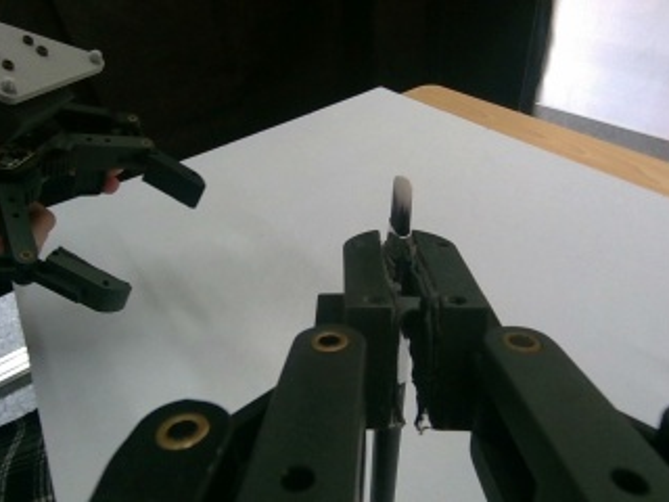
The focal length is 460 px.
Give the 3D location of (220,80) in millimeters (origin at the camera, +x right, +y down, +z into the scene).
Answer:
(-311, -469, 1259)

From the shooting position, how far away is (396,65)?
1.530m

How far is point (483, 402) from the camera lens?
0.075 metres

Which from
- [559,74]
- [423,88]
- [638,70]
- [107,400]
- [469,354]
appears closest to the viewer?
[469,354]

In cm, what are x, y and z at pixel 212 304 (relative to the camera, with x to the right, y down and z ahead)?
(-9.4, 4.1, 35.6)

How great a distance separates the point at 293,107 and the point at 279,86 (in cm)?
8.7

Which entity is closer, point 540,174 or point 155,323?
point 155,323

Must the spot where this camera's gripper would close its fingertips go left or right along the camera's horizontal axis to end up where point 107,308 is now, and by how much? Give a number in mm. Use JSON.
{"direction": "left", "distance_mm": 126}

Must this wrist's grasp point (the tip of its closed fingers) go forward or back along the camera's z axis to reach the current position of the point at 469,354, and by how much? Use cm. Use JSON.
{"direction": "back", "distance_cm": 3.4}

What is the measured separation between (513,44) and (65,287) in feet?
4.592

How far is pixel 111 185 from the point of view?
0.957 feet

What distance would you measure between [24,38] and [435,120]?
437 mm

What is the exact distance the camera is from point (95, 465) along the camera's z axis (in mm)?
265

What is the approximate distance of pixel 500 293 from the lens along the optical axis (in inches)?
12.91

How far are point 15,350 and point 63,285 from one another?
4.576 feet

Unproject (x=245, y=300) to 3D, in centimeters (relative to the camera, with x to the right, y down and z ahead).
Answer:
(-6.8, 3.8, 35.4)

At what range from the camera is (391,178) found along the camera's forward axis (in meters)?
0.465

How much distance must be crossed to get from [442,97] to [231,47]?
786mm

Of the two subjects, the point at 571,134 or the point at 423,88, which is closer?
the point at 571,134

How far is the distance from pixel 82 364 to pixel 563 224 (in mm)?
390

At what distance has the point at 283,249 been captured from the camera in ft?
1.302

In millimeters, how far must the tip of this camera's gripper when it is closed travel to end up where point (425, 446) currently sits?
174

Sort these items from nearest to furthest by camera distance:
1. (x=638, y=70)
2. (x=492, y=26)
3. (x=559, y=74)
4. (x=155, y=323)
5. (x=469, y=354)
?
(x=469, y=354)
(x=155, y=323)
(x=492, y=26)
(x=638, y=70)
(x=559, y=74)

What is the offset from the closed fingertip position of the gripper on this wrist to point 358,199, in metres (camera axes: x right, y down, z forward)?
(0.011, -0.056, 0.331)

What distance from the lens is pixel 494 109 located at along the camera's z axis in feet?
2.008

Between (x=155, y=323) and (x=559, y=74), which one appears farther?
(x=559, y=74)

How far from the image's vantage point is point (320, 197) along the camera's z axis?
1.487 feet
